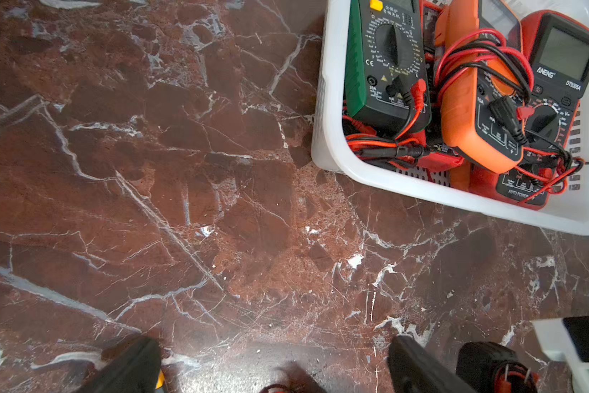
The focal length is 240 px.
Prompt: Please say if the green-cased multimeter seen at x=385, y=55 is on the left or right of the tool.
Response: Right

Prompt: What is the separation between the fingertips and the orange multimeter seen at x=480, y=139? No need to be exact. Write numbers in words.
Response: Twenty-two centimetres

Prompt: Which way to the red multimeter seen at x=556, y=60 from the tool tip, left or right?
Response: Right

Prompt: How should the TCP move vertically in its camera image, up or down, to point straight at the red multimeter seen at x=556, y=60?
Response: Up

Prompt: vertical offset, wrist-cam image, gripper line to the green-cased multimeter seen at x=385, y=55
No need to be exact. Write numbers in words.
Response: Up by eleven centimetres

